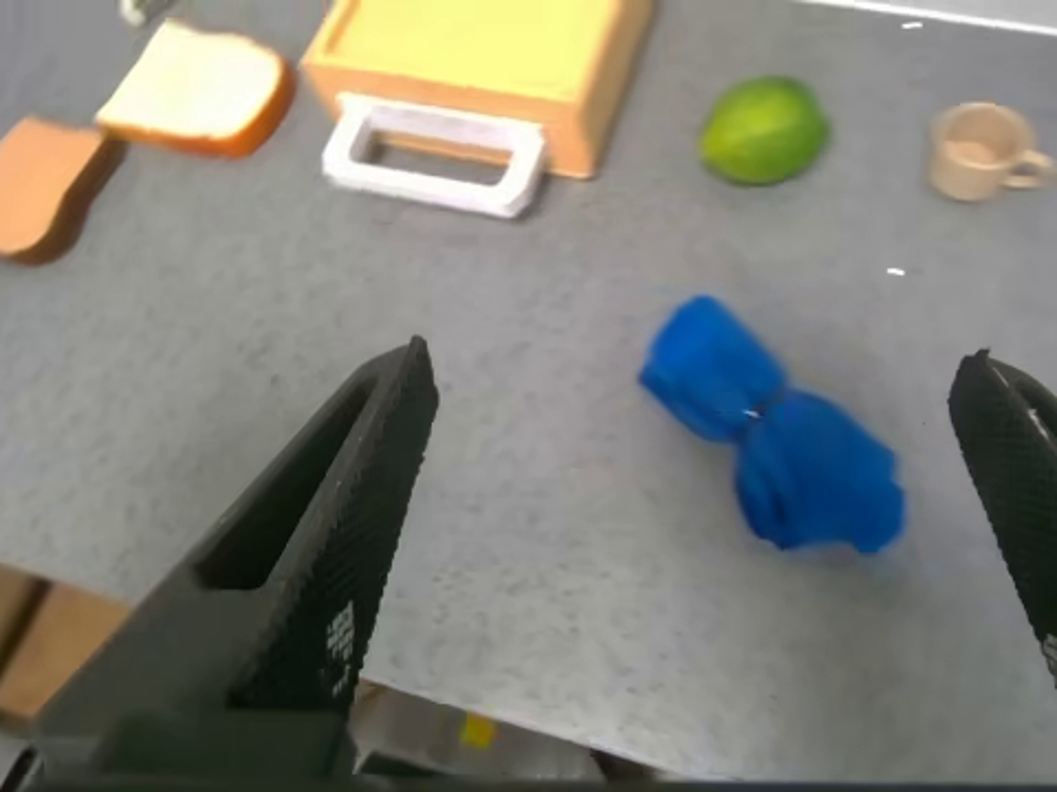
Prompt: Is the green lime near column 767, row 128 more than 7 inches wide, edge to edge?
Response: no

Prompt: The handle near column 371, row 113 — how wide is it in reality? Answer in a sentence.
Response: A grasp on the handle near column 371, row 113 requires a jaw opening of about 2.6 inches.

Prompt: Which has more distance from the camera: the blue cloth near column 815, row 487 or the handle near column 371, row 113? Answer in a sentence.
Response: Of the pair the handle near column 371, row 113 and the blue cloth near column 815, row 487, the one farther out is the handle.

